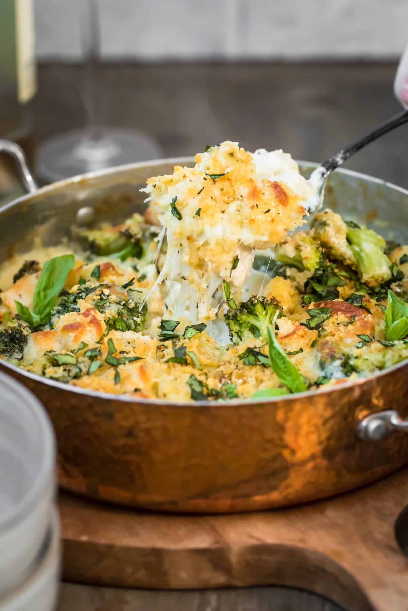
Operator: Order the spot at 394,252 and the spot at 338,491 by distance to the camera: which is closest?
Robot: The spot at 338,491.
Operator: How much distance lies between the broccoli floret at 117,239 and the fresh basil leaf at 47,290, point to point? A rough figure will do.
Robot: 95 mm.
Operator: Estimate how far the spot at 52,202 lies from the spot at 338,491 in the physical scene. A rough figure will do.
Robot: 312 mm.
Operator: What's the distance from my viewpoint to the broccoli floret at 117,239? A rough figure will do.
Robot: 839 mm.
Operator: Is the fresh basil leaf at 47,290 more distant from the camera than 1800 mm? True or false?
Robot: False.
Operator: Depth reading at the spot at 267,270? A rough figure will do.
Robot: 789 mm.
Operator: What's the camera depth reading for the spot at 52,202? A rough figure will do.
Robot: 831 mm.
